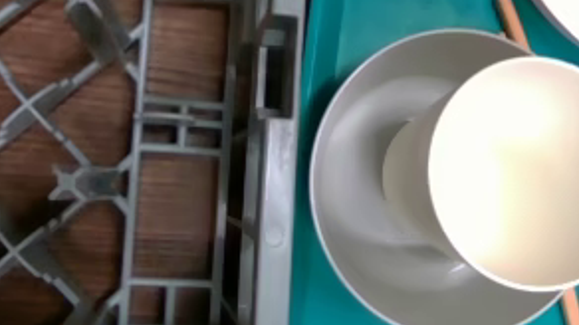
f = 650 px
Depth reading at the small white cup @ 536,171? I need it in millimeters. Tell me briefly.
217 mm or so.
Depth reading at the spot at pixel 197,191? I need it in millimeters. Tell me briefly.
274 mm or so.
Depth reading at the spot at pixel 538,157? I need it in millimeters. Tell me briefly.
217 mm or so.
